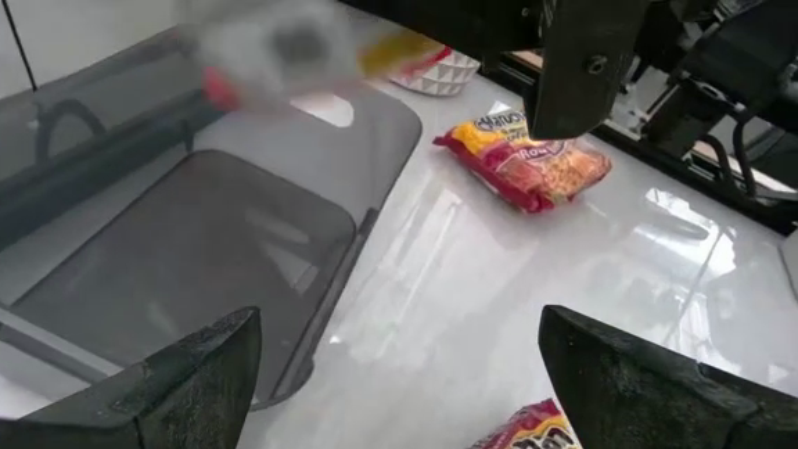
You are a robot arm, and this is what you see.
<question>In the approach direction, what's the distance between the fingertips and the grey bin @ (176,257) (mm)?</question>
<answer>Close to 124 mm.</answer>
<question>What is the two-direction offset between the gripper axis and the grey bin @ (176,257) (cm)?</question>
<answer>Shift 11 cm to the left and 3 cm down.</answer>
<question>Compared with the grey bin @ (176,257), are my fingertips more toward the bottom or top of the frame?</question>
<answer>The fingertips are closer to the bottom edge than the grey bin @ (176,257).</answer>
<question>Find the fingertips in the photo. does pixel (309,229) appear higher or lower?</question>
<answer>In the photo, pixel (309,229) appears higher than the fingertips.</answer>
